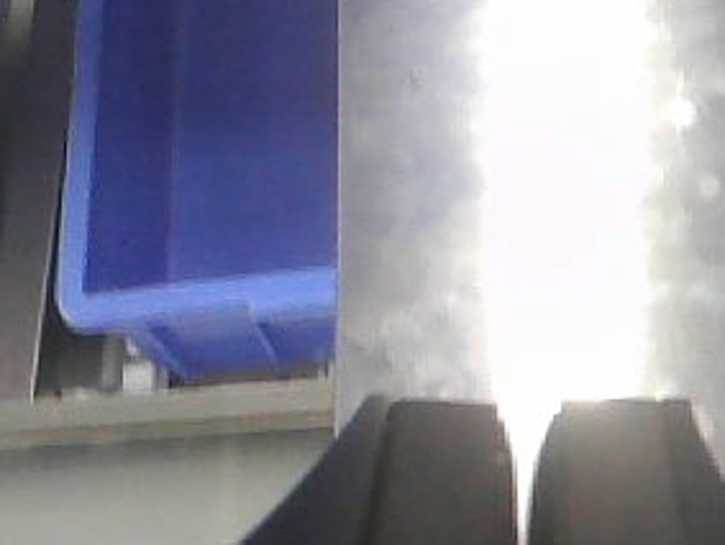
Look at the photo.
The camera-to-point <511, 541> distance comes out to 99 millimetres.
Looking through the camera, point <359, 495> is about 101 millimetres away.
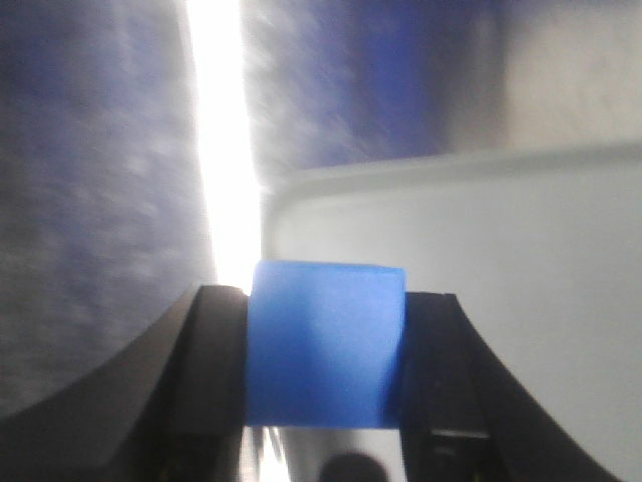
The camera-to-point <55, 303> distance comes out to 236 millimetres.
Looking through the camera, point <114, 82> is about 281 millimetres away.
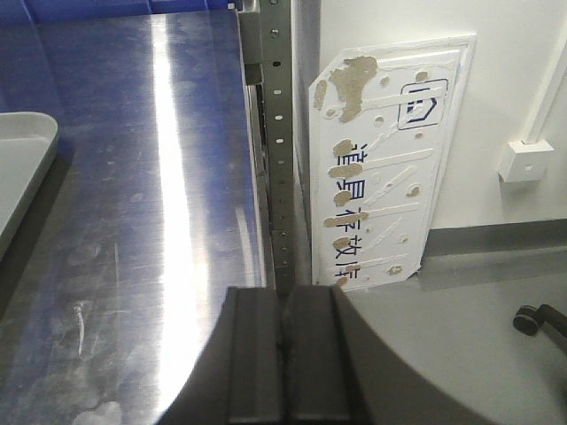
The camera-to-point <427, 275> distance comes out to 1185 millimetres.
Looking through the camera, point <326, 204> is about 972 millimetres away.
